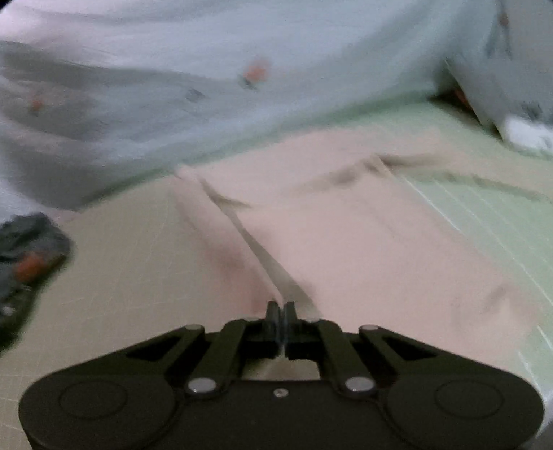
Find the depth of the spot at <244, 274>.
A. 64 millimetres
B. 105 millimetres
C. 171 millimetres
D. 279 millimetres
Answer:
D
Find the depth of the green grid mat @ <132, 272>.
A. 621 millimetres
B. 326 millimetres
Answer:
B
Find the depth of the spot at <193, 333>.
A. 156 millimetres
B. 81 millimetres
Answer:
B
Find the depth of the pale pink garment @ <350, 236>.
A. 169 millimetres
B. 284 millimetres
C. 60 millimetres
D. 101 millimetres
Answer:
B
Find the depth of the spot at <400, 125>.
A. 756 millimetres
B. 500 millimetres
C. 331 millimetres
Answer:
B
